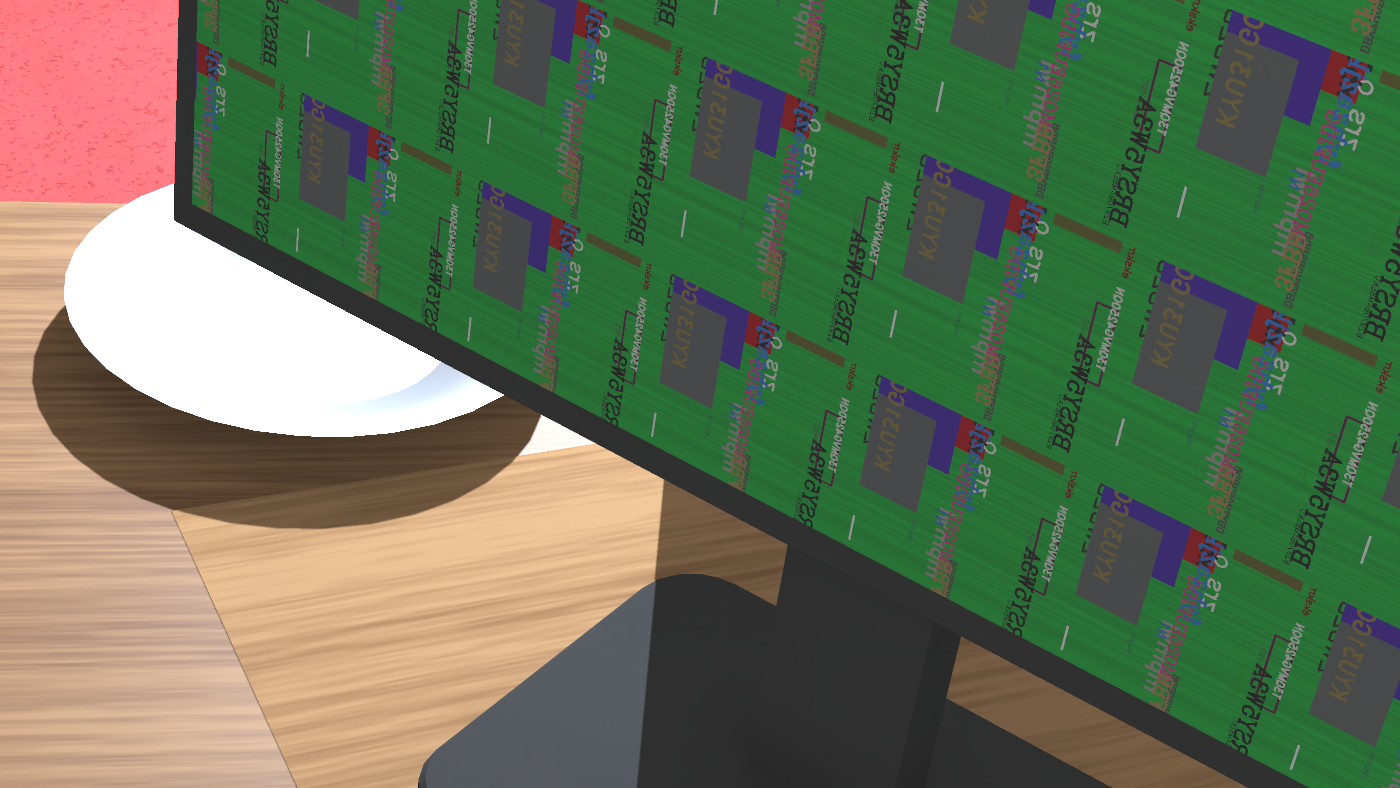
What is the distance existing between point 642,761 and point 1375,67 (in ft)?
1.212

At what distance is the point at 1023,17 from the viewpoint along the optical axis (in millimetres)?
726

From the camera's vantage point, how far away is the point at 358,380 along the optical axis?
1.088m

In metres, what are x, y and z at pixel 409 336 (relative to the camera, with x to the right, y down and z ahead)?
(-0.098, -0.019, 0.919)

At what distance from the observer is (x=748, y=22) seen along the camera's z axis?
2.559ft

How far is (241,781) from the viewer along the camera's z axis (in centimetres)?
89.9

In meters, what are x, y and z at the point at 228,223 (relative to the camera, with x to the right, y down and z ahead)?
(-0.164, -0.059, 0.948)

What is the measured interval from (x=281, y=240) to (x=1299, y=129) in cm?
38.3

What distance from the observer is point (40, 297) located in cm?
111.4

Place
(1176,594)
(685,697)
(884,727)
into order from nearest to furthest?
(1176,594)
(884,727)
(685,697)

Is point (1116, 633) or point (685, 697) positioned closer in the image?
point (1116, 633)

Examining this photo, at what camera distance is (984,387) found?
2.576 feet

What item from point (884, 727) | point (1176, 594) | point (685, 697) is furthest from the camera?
point (685, 697)

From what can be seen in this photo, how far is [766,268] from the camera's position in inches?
32.05

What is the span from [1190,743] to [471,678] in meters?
0.275

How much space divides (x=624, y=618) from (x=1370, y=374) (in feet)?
1.137

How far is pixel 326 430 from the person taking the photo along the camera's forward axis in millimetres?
1033

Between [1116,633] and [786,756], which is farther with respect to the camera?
[786,756]

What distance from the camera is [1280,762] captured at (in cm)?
77.9

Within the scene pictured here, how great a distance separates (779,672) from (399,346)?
0.284m

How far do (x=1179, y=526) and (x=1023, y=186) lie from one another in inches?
4.18

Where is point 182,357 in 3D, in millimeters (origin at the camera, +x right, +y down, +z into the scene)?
(-206, -15, 1084)

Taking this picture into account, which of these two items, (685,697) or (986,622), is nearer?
(986,622)
